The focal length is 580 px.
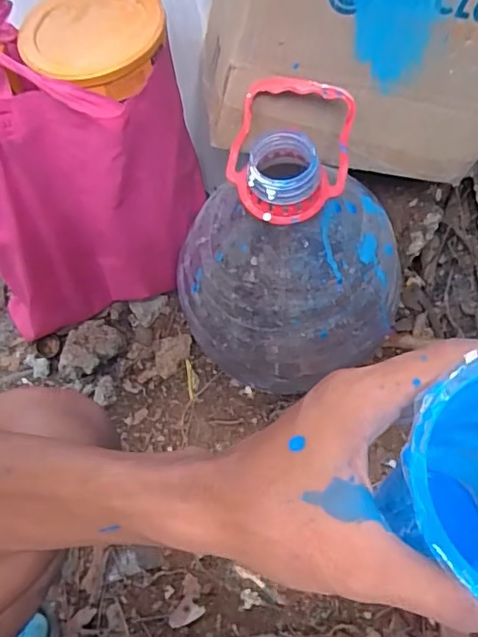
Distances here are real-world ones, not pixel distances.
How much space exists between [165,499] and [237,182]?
1.087ft

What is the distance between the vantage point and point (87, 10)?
522 millimetres

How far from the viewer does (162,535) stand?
0.23 metres

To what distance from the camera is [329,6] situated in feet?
1.54

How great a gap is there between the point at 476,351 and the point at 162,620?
0.48 meters

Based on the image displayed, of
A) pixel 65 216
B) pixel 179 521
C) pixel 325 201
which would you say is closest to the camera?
pixel 179 521

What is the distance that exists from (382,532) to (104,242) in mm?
516

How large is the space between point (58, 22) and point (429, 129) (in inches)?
14.01

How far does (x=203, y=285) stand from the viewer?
0.57 m

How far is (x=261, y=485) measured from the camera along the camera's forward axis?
0.711 feet

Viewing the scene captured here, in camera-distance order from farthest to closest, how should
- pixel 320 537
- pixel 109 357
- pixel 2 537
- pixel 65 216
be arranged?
pixel 109 357 > pixel 65 216 > pixel 2 537 > pixel 320 537

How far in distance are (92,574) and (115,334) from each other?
0.28 m

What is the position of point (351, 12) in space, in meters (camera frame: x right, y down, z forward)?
(0.090, -0.246, 0.475)

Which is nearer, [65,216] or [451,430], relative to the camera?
[451,430]

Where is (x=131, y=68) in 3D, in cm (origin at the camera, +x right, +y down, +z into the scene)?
(-9.0, -20.8, 48.5)

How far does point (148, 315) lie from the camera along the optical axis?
0.74 meters

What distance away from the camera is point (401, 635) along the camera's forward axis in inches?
20.66

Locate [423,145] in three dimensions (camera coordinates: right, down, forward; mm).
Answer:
(178, -168, 572)

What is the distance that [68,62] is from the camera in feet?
1.62

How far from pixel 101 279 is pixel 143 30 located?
0.983 ft

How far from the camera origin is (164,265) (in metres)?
0.69

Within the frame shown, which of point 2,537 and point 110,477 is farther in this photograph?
point 2,537

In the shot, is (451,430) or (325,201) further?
(325,201)
